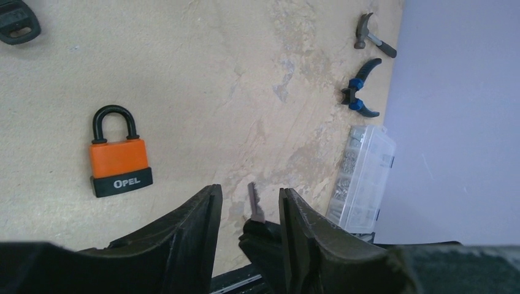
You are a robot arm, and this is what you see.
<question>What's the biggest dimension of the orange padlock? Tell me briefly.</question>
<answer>Somewhere around 2.8 in.</answer>
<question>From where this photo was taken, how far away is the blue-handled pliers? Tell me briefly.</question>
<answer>About 18.5 in.</answer>
